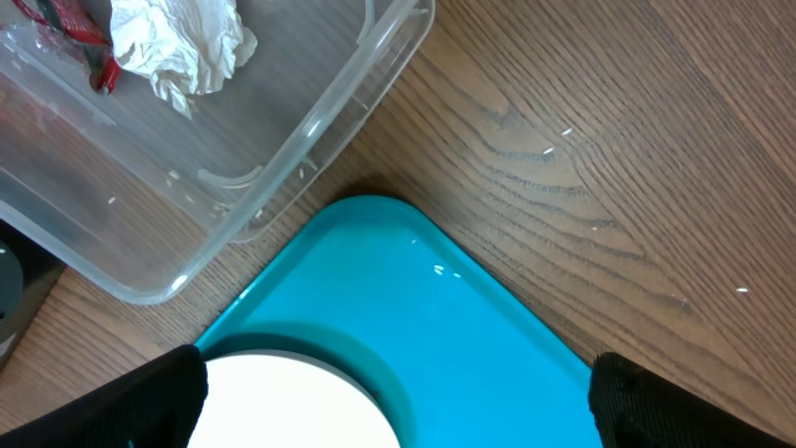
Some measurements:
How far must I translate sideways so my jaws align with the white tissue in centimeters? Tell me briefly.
Something like 10.1 cm to the left.
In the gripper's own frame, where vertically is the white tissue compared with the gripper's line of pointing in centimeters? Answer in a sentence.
Go 6.6 cm up.
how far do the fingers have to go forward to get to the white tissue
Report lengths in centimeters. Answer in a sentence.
The white tissue is 13.5 cm ahead.
